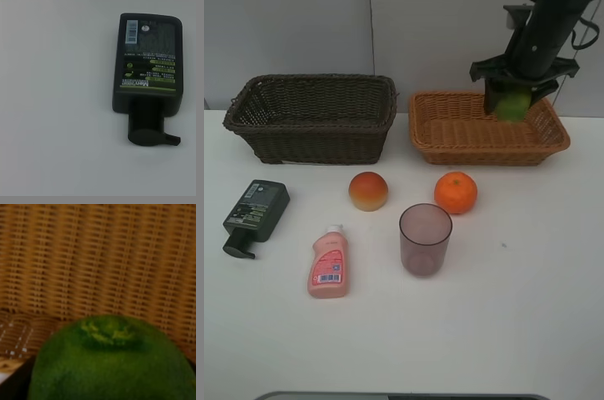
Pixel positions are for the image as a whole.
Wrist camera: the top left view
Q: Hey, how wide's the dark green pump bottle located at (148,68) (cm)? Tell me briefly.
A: About 6.3 cm.
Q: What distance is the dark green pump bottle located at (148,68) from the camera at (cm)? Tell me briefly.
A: The dark green pump bottle located at (148,68) sits about 41.7 cm away.
